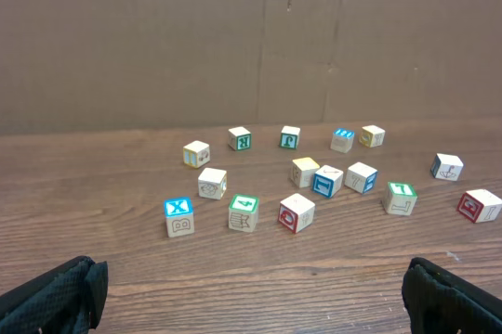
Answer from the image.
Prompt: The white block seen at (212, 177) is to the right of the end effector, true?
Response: No.

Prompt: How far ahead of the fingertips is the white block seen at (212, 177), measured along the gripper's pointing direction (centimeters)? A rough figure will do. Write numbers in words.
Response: Twenty-eight centimetres.

